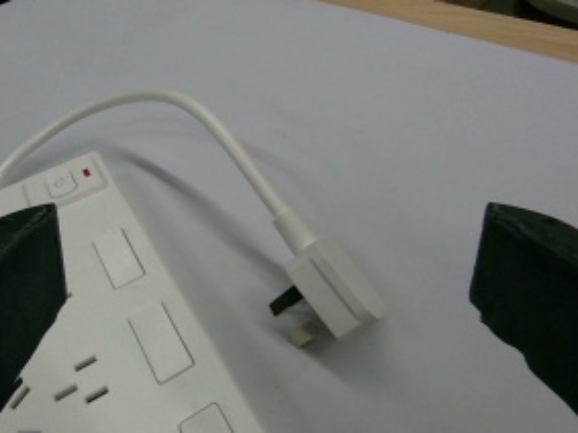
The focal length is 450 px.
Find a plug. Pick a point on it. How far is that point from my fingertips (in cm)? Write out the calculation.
Where the fingertips would meet: at (263, 215), depth ≈ 11.2 cm
Plug: at (331, 284), depth ≈ 15.6 cm
Forward = object depth - fingertip depth = 15.6 - 11.2 = 4.4 cm
Right of the fingertips ≈ 2.8 cm
Down from the fingertips ≈ 2.7 cm
Total distance = √(forward² + right² + down²) = √(4.4² + 2.8² + 2.7²) = 5.9 cm
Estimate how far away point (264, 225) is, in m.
0.22
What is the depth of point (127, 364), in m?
0.15
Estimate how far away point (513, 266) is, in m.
0.08
